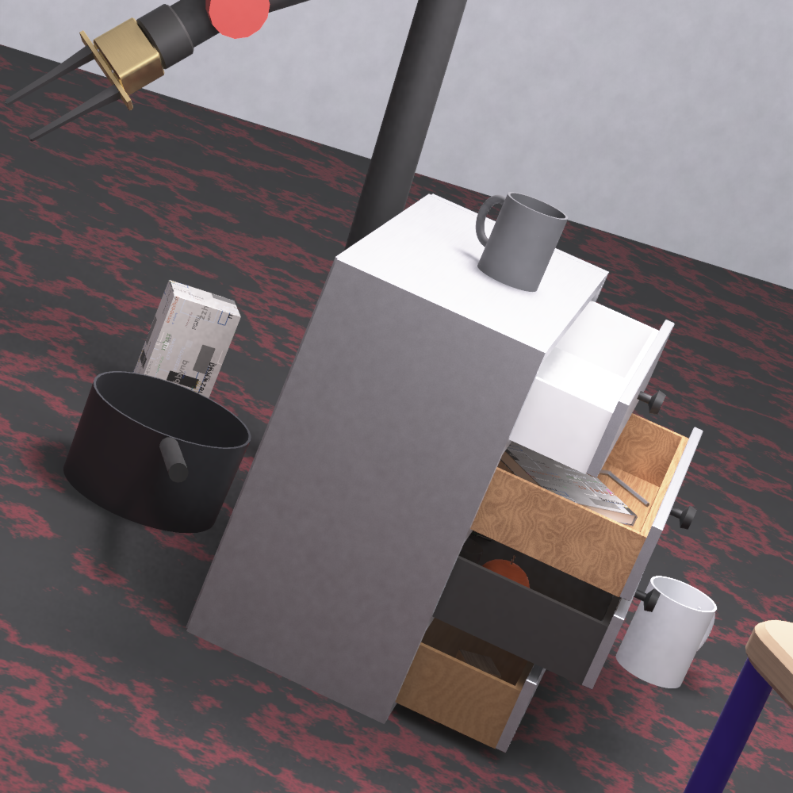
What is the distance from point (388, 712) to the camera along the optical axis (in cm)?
268.6

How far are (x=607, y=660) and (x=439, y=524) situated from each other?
58.1 centimetres

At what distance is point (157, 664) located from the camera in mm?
2606

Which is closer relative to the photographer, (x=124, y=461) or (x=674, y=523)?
(x=124, y=461)

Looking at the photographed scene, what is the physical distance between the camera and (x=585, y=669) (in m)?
2.659

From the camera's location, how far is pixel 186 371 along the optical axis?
10.940ft

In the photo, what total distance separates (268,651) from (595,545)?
372 millimetres

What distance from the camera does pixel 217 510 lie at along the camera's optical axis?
3.016m

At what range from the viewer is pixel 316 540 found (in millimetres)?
2662

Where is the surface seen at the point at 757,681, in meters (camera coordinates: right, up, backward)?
(0.284, -0.224, -1.981)

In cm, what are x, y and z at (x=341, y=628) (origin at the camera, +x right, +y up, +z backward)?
(-5.9, -24.6, -267.7)

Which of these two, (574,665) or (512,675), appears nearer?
(574,665)

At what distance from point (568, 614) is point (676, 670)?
50.8 cm

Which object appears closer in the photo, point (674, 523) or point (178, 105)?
point (674, 523)

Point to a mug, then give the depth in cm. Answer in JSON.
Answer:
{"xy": [667, 634], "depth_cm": 309.9}

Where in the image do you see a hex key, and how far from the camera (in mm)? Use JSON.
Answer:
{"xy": [625, 486], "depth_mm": 2997}

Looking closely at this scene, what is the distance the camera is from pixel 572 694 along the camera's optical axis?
2.982 meters

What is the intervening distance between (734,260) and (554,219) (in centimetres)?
313.8

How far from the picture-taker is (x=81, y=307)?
3643 mm
